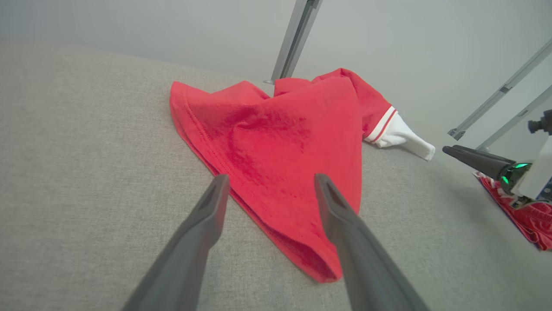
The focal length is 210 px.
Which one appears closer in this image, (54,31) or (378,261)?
(378,261)

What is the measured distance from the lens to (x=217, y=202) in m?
0.086

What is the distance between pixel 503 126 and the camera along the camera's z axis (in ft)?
3.088

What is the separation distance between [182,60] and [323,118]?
537mm

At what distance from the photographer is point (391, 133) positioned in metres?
0.342

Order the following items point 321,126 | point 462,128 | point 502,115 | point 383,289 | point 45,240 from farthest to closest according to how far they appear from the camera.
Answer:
point 462,128 → point 502,115 → point 321,126 → point 45,240 → point 383,289

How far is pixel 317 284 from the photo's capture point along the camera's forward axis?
174mm

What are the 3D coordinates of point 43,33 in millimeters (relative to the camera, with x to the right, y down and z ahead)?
(-576, -302, 483)

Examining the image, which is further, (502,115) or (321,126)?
(502,115)

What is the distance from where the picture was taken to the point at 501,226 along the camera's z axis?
12.65 inches

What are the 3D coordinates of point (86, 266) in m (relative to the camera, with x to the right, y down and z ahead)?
(-0.120, 0.070, 0.132)

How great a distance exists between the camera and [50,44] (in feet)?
0.929

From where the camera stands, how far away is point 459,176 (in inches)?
15.20

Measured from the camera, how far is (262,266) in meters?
0.168

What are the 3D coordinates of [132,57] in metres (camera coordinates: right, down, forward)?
(-0.223, -0.151, 0.323)

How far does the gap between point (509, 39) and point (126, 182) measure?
4.122 ft

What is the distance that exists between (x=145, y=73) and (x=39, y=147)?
16.9 centimetres

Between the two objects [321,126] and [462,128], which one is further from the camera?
[462,128]

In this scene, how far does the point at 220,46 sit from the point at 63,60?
0.407 m

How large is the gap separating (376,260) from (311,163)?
0.569 ft

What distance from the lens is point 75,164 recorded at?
0.170m

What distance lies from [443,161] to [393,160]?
0.154m

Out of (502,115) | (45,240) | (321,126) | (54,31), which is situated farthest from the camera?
(502,115)
